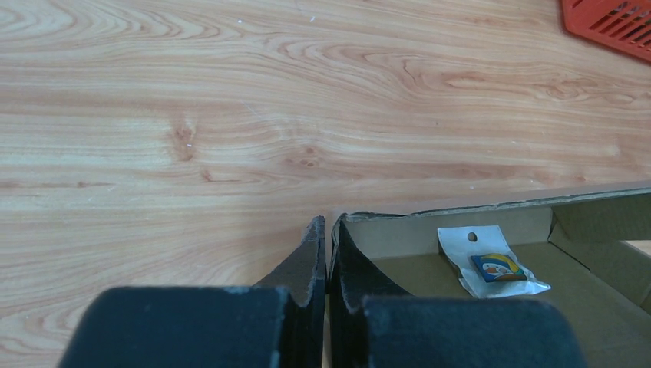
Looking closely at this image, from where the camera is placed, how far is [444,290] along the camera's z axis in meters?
0.207

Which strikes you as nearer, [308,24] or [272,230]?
[272,230]

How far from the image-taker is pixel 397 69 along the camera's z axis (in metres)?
0.307

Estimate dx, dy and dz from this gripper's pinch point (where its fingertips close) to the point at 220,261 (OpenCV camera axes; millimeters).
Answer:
(-72, 32, 70)

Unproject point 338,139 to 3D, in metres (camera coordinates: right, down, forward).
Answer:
(0.005, -0.038, 0.269)

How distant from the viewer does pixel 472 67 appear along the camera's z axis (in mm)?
333

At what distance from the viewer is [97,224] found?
8.12 inches

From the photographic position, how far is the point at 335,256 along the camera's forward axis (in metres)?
0.101

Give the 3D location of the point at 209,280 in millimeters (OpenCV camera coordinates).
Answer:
(-79, 60, 214)

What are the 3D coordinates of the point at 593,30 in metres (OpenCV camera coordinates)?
(0.297, -0.178, 0.372)

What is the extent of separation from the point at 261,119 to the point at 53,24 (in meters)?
0.161

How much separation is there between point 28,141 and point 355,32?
0.262m

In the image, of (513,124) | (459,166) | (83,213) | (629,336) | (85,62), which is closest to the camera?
(629,336)

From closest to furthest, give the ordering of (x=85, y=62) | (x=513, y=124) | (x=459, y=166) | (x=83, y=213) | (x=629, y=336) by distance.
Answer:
(x=629, y=336) → (x=83, y=213) → (x=85, y=62) → (x=459, y=166) → (x=513, y=124)

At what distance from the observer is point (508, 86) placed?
1.114ft

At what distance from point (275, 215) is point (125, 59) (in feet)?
0.527

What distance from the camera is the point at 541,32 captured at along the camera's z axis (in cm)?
38.0

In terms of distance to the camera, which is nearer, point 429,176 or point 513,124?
point 429,176

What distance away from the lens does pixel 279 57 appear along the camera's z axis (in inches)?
10.90

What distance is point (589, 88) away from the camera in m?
0.373

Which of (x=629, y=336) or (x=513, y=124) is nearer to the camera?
(x=629, y=336)

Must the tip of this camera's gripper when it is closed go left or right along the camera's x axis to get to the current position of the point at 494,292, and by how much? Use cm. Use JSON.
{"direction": "right", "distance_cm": 10.0}

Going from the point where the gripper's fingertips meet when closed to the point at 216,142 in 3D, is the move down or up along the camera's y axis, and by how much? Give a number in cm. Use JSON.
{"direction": "up", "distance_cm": 5.0}

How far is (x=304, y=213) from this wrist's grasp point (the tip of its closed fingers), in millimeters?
96

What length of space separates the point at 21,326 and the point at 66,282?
28 millimetres

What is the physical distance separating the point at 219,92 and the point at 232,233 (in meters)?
0.110

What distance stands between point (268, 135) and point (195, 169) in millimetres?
59
